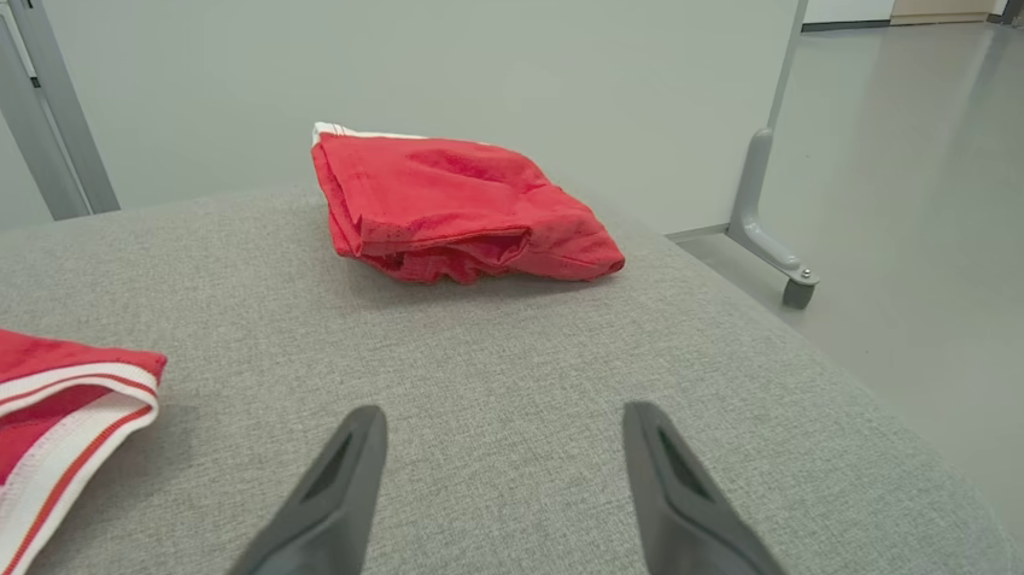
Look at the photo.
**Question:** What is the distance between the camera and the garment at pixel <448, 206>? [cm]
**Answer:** Around 30.3 centimetres

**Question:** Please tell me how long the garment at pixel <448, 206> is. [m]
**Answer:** Around 0.153 metres

